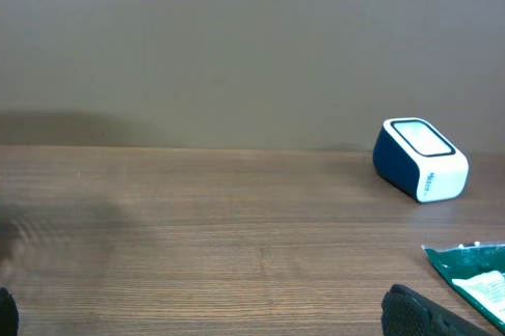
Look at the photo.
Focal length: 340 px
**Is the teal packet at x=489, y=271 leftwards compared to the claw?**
no

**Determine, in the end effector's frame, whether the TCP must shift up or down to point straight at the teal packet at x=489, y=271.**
It's down.

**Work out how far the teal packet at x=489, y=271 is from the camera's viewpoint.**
Close to 36 cm.

